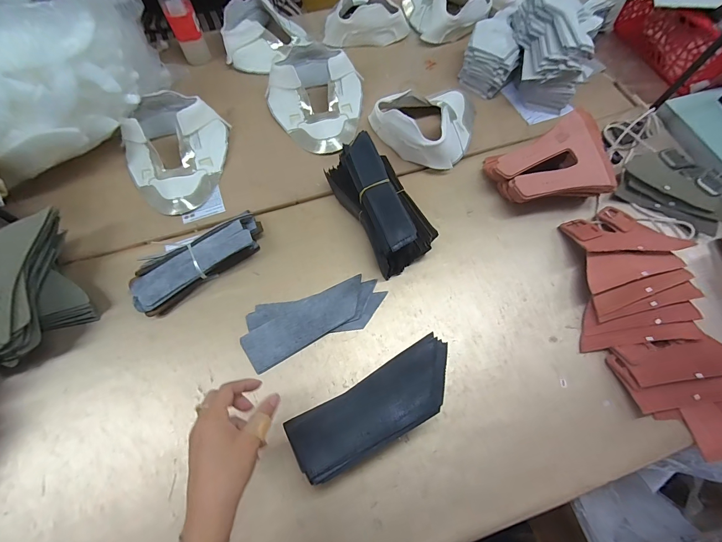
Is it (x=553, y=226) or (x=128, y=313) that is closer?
(x=128, y=313)

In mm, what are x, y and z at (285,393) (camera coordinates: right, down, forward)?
(-102, 166, 457)

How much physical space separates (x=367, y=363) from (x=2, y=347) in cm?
45.6

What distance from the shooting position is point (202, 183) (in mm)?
584

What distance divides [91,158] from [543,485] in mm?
866

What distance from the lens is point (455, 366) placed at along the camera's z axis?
0.472 meters

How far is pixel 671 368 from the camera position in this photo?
445 millimetres

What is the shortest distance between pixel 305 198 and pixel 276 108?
20.9cm

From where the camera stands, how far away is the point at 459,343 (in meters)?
0.485

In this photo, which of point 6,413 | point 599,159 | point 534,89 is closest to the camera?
point 6,413

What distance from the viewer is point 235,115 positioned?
665mm

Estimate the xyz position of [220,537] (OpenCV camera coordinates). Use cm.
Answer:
(-11.7, 22.2, 28.0)

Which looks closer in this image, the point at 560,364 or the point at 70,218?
the point at 560,364

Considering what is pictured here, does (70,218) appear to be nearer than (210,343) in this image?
No

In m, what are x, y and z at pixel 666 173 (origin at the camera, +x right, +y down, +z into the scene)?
(0.514, -0.163, 0.563)

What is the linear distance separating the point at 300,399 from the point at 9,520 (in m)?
0.354

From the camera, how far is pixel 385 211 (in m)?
0.462

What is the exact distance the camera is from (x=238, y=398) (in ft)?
1.242

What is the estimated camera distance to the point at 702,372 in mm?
445

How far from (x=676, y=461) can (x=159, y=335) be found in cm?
89.1

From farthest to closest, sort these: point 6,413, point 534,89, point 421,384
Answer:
1. point 534,89
2. point 6,413
3. point 421,384

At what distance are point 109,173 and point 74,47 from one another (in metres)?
0.189

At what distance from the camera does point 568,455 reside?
42.3cm
